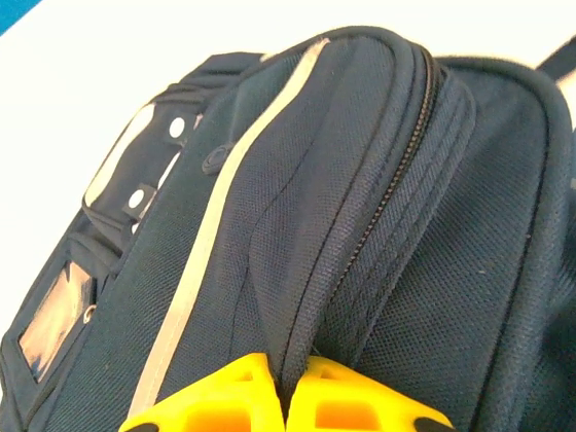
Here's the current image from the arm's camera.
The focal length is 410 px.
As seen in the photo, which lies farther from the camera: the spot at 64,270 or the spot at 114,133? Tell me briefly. Probably the spot at 114,133.
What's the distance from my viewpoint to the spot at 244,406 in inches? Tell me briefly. 2.7 inches, roughly.
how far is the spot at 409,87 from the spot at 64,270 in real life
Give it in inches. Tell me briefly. Around 13.1 inches.
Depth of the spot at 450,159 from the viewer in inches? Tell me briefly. Looks like 3.9 inches.
